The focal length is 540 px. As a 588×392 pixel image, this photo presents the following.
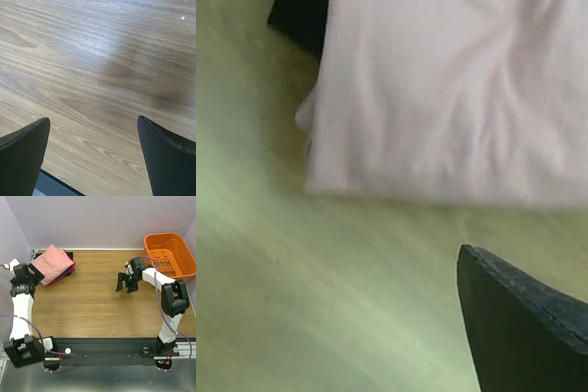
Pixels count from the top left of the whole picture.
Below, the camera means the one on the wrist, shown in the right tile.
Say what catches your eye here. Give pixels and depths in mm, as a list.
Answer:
- pink shirt (521, 27): 274 mm

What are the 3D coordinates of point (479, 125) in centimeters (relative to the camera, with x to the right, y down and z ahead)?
(4.3, -3.6, 27.6)

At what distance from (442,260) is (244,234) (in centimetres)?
14.5

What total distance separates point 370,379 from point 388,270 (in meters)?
0.076

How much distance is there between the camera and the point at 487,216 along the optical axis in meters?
0.412

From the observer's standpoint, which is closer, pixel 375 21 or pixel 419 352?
pixel 375 21

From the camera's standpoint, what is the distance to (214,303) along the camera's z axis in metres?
0.331

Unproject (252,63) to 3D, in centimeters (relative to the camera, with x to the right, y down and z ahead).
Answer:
(-9.2, -8.8, 34.6)

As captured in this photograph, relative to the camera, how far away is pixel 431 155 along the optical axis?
0.278 metres

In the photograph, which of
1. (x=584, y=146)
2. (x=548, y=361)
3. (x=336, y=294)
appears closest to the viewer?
(x=548, y=361)

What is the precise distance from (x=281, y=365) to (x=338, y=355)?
4.0 cm

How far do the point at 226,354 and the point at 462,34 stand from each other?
0.238 m

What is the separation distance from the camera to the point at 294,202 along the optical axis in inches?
13.94

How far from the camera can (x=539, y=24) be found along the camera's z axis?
0.274 meters

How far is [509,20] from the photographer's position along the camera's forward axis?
272 millimetres

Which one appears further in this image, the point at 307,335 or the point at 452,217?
the point at 452,217

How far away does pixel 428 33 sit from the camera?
259mm

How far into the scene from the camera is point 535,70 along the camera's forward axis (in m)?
0.278
